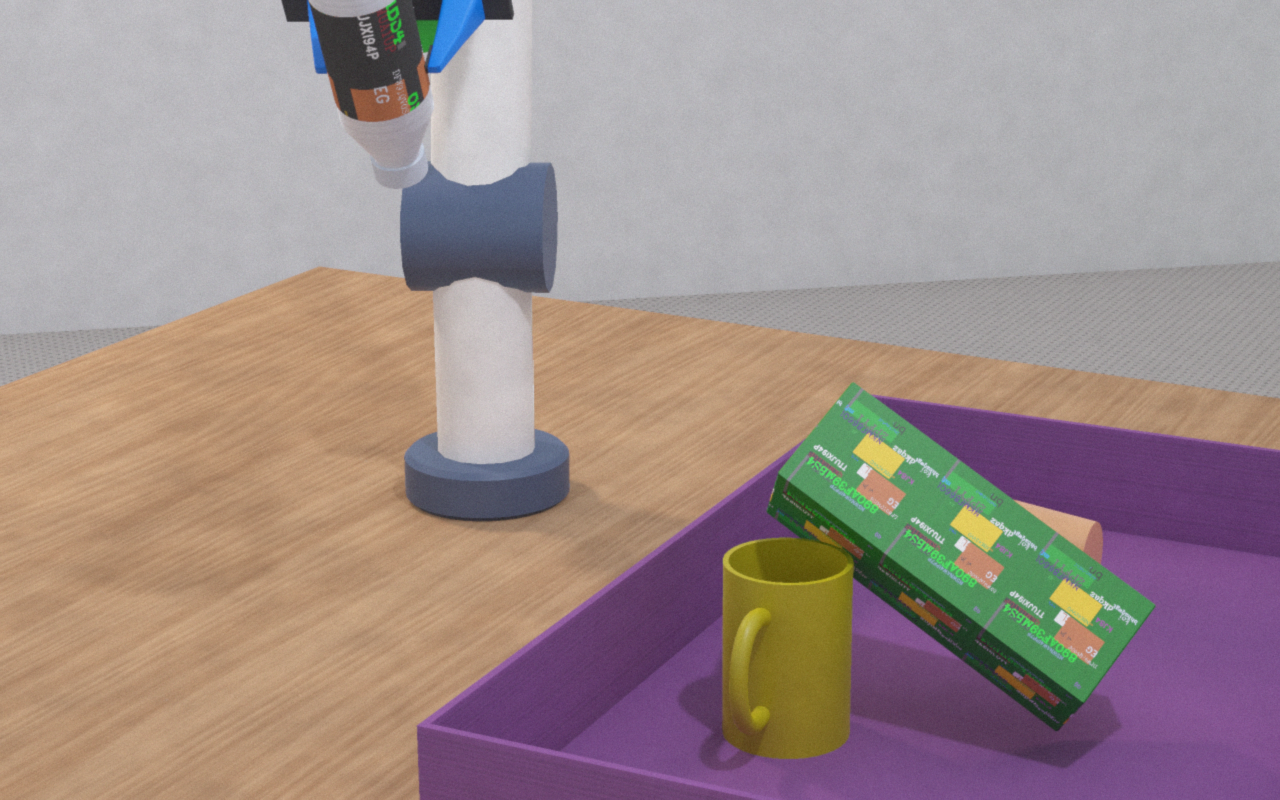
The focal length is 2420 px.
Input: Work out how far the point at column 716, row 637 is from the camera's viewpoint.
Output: 1.46m.
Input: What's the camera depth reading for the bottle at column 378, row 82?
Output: 1.26m.
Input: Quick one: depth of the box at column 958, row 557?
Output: 1.29m.
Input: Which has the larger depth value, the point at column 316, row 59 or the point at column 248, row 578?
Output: The point at column 248, row 578.
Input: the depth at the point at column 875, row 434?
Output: 1.31m.
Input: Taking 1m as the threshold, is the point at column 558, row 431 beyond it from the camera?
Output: Yes.
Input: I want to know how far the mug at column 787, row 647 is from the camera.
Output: 1.29m.
